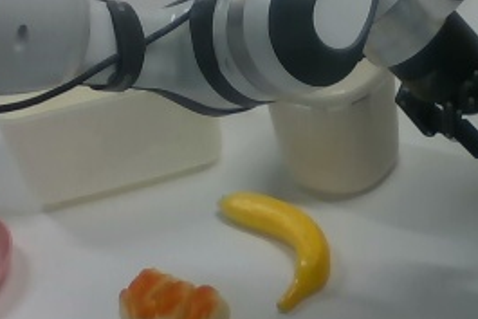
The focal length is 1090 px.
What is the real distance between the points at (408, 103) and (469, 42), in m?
0.104
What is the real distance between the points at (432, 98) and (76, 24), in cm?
35.9
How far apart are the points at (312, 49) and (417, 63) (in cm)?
14.5
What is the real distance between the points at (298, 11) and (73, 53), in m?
0.175
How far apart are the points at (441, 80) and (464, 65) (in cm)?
2.3
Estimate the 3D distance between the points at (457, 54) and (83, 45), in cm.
34.1
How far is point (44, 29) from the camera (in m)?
0.619
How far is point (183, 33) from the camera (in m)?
0.829
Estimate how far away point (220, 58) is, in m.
0.801
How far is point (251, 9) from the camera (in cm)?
77.3
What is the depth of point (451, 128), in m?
0.992
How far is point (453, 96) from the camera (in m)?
0.949
